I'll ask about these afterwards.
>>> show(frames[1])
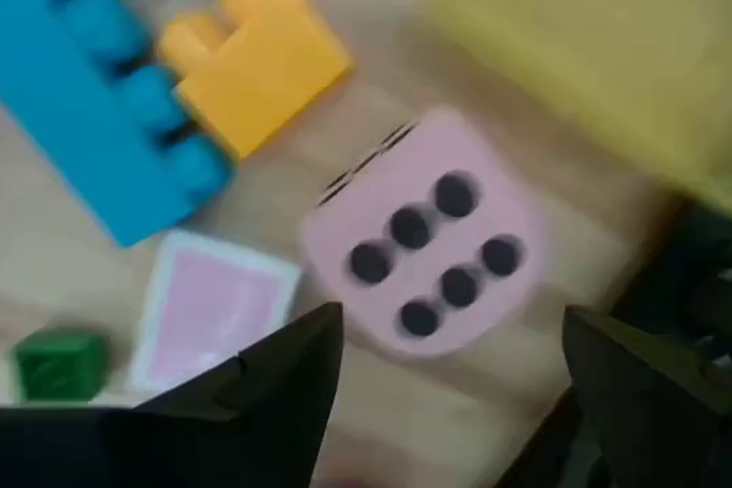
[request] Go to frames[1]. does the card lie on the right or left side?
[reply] left
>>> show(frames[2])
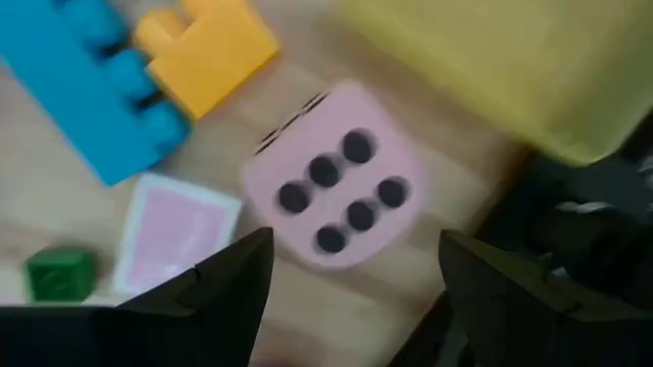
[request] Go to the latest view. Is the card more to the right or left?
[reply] left
